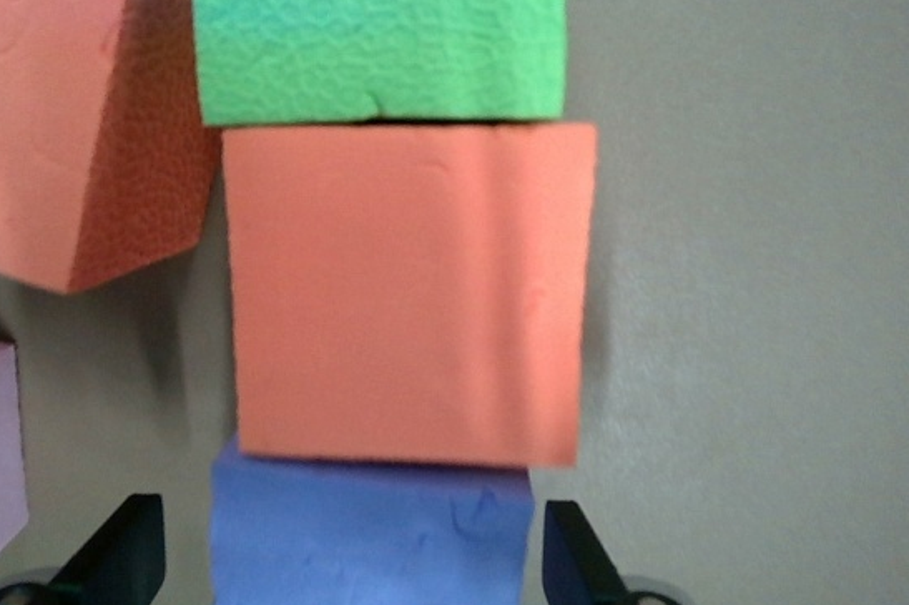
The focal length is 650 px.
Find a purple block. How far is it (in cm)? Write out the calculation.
Location: (359, 572)
Endpoints: (213, 561), (520, 577)
Size in the image = sqrt((520 - 213)^2 + (577 - 561)^2) = 307 px
Real size ≈ 5.9 cm
Distance = focal length * real size / size in the image = 650 * 5.9 / 307 = 12.5 cm
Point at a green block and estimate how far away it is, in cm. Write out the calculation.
Location: (354, 0)
Endpoints: (195, 4), (564, 4)
Size in the image = 564 - 195 = 369 px
Real size ≈ 5.7 cm
Distance = focal length * real size / size in the image = 650 * 5.7 / 369 = 10.0 cm
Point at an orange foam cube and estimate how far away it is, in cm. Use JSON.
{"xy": [37, 148], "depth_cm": 10.9}
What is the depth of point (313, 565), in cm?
12.2
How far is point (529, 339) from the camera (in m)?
0.108
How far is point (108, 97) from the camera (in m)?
0.107
